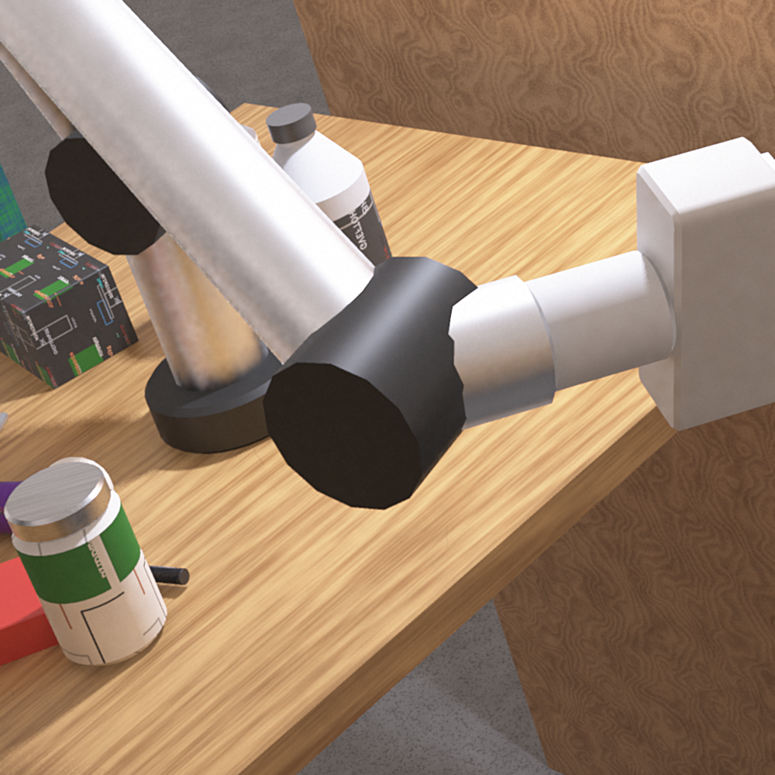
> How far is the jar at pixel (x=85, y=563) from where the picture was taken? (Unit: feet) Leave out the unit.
3.8
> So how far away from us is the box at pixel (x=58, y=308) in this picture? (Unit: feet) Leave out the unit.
4.9
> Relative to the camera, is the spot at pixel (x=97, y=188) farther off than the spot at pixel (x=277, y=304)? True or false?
true
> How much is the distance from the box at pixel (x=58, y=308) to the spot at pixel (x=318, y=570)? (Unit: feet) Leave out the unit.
1.2
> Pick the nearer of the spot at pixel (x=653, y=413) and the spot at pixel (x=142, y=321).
spot at pixel (x=653, y=413)
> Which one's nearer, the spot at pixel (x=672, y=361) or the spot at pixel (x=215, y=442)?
spot at pixel (x=672, y=361)
